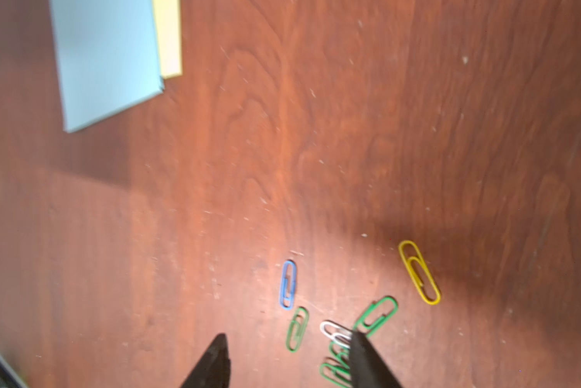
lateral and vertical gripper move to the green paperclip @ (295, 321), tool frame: right 0.1 centimetres, down 3.9 centimetres
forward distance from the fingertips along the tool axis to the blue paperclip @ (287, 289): 5.4 centimetres
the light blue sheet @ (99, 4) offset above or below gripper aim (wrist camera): up 12.7 centimetres
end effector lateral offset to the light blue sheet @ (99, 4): left 16.1 centimetres
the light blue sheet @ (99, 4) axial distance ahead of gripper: 19.6 centimetres
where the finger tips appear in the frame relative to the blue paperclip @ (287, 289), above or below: below
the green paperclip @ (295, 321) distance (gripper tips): 5.9 centimetres
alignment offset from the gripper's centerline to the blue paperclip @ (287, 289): left 0.3 centimetres, down 2.5 centimetres
